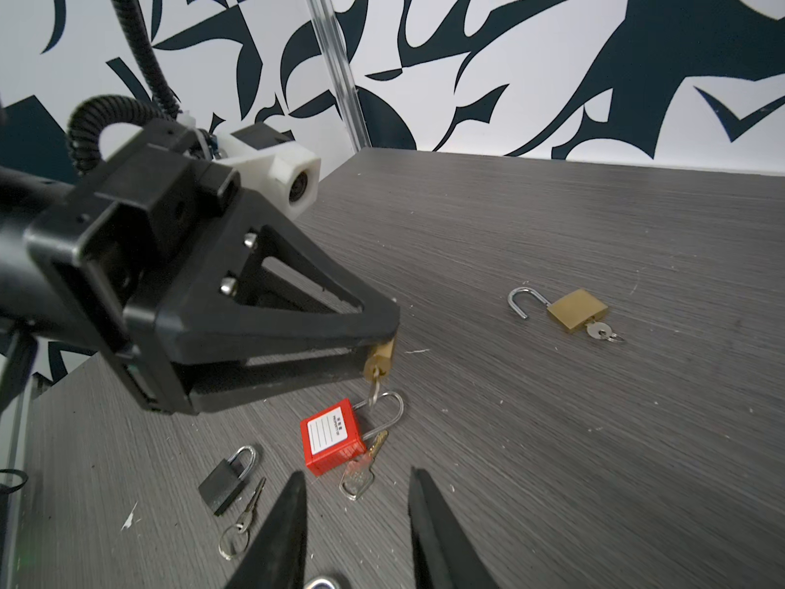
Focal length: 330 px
Q1. Panning which way, left or right, would bring the small brass padlock @ 575,309 through the centre of the view before it exits?
[A] right
[B] left
A1. A

Q2. A tray lid slides in from the camera's right side. Which is hidden first: the small brass padlock @ 575,309 or the red padlock @ 333,444?
[A] the red padlock
[B] the small brass padlock
A2. B

